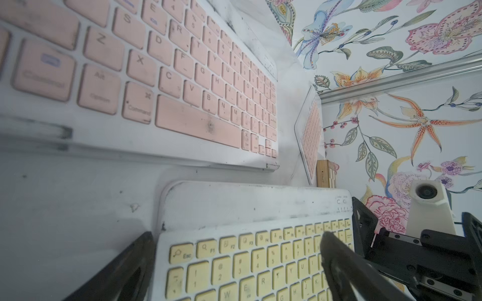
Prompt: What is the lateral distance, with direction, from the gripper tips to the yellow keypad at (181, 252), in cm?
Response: 3.5 cm left

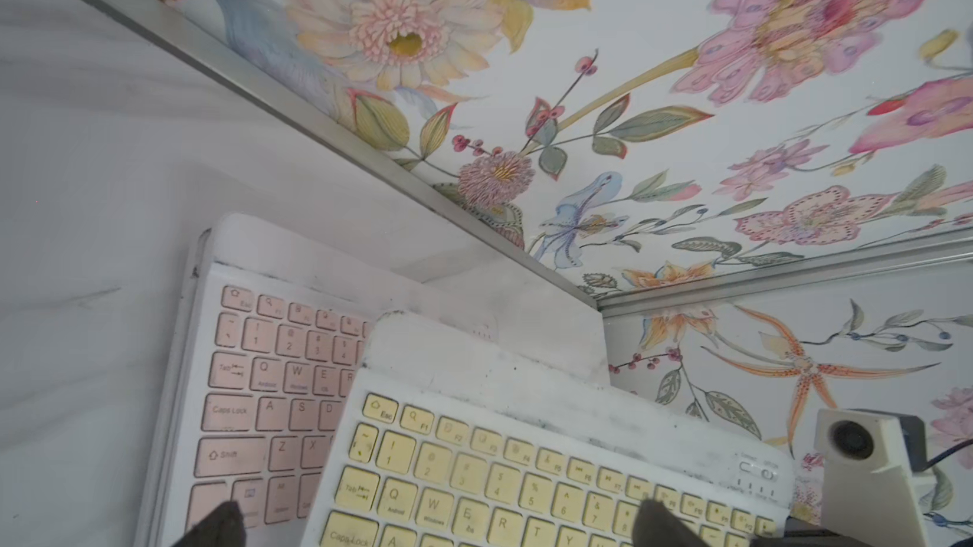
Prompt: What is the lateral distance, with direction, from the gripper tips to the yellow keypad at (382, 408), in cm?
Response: 2.3 cm left

